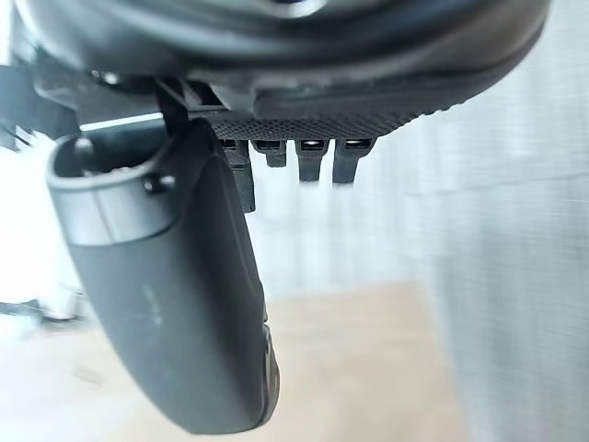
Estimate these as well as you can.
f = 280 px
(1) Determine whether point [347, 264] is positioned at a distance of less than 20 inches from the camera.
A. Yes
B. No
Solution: B
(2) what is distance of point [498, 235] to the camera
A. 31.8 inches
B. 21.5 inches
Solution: B
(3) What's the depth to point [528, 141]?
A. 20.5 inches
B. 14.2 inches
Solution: A
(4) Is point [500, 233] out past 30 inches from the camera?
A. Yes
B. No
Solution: B
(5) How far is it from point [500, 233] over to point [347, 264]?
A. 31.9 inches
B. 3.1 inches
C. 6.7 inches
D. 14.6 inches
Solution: D
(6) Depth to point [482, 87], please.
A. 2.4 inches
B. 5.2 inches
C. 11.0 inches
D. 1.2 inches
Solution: A
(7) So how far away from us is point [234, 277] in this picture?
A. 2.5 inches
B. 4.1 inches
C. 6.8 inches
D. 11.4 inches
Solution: A
